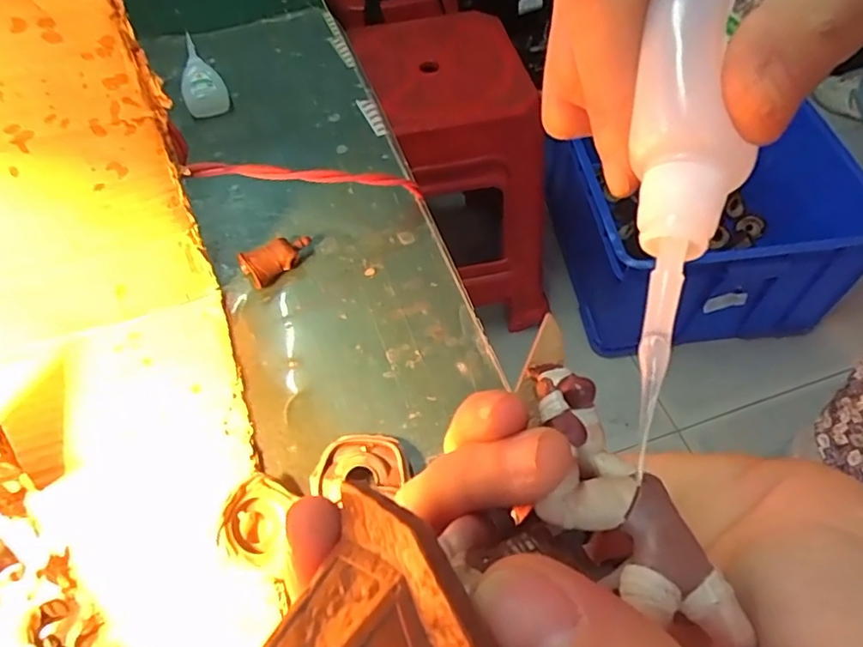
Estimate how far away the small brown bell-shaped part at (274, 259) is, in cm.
40.4
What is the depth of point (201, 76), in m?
0.519
